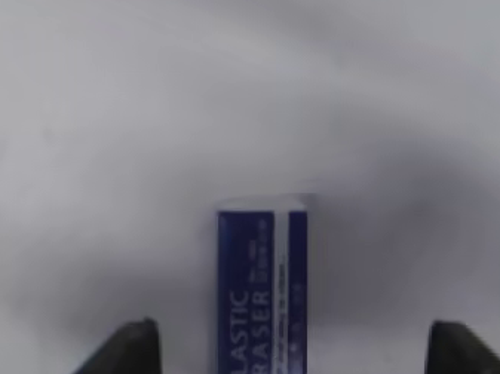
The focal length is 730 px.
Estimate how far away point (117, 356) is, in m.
0.103
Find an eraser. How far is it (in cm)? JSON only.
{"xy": [264, 310], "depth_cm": 15.5}
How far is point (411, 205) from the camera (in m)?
0.167
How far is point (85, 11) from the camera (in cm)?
15.5
